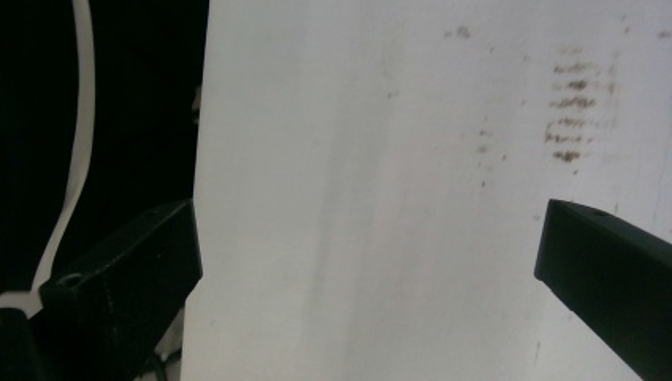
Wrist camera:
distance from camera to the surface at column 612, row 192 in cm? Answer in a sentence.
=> Its depth is about 22.0 centimeters.
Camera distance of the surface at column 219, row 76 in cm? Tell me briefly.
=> 22.1 centimeters, roughly.
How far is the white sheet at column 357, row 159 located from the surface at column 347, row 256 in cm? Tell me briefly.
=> Around 6.3 centimeters.
